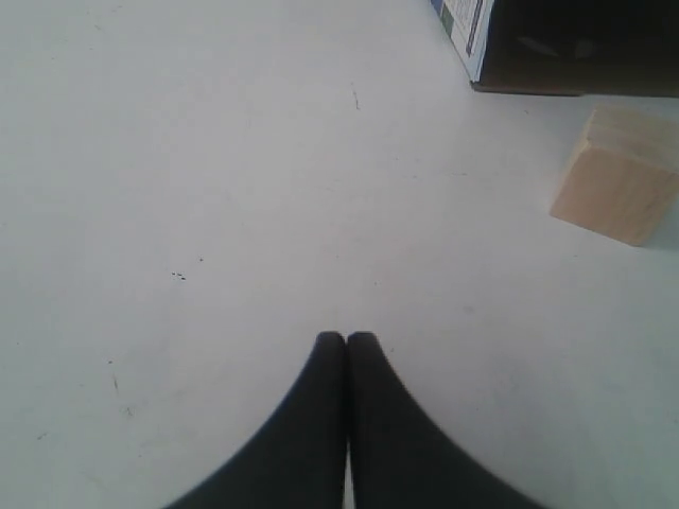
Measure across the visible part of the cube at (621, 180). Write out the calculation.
True size ≈ 8.6 cm
Opposite edges: (602, 235), (647, 112)
Size in the image = √((647 − 602)² + (235 − 112)²) = 131 px
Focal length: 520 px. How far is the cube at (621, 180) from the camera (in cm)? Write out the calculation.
Distance from the camera = focal length × true size ÷ size in the image = 520 × 8.6 ÷ 131 = 34.1 cm
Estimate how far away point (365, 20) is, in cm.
55.3
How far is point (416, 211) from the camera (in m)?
0.352
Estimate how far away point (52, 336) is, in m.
0.261
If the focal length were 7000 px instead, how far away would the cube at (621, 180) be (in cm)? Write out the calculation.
Distance from the camera = focal length × true size ÷ size in the image = 7000 × 8.6 ÷ 131 = 459.5 cm
